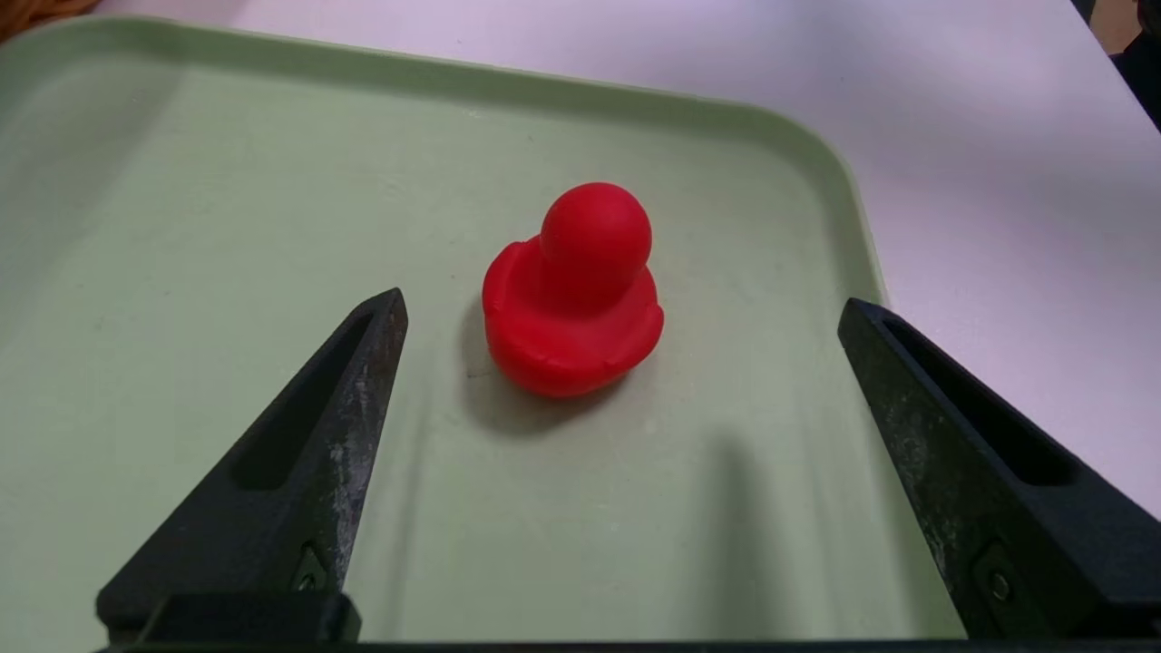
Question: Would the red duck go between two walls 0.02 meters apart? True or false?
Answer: false

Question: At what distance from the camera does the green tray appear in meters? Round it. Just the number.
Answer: 0.17

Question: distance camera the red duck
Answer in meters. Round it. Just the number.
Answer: 0.14

